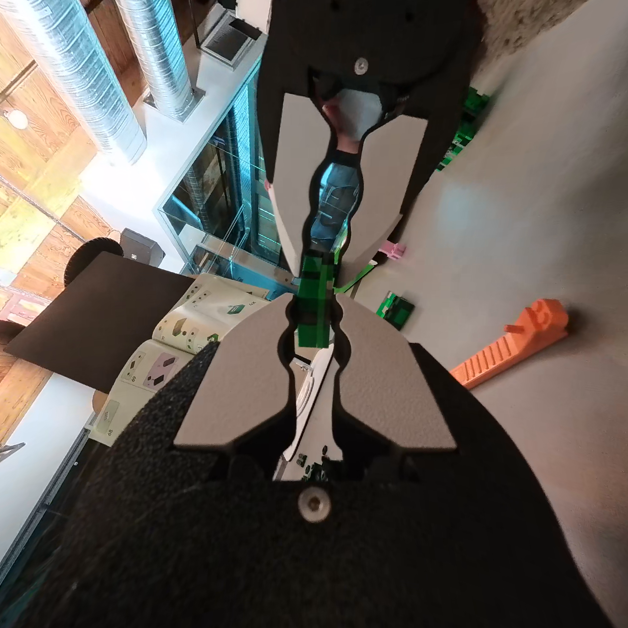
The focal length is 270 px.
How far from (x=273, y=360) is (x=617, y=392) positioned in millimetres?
119

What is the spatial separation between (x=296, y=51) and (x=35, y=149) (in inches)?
145.27

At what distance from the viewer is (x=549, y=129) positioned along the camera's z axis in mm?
198

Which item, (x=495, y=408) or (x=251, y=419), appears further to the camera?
(x=495, y=408)

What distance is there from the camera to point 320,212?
402.8 cm

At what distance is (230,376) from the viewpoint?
8.1 cm

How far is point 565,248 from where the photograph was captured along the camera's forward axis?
0.14 meters

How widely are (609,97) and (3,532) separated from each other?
16.925 feet

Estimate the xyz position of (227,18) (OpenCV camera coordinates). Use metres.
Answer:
(-1.063, -3.589, 3.313)

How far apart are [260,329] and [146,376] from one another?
1.626 feet

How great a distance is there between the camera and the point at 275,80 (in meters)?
0.13

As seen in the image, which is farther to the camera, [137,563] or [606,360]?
[606,360]

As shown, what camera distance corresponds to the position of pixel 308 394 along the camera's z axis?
52.4 cm

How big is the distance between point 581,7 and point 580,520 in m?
0.38

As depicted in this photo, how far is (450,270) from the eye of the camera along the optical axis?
24.0cm

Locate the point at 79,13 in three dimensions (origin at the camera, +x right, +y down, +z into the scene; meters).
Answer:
(-1.530, -1.950, 1.763)

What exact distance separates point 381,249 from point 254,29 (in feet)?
6.68

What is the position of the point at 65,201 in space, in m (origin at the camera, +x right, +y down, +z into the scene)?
(-2.399, -1.079, 2.592)

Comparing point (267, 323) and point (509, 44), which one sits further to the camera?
point (509, 44)

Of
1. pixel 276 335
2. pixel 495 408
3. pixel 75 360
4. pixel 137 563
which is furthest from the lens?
pixel 75 360

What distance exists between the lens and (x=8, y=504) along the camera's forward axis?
296.6 cm

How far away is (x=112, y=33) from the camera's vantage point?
2664 millimetres

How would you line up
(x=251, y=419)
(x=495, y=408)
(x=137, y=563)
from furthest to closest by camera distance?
(x=495, y=408)
(x=251, y=419)
(x=137, y=563)
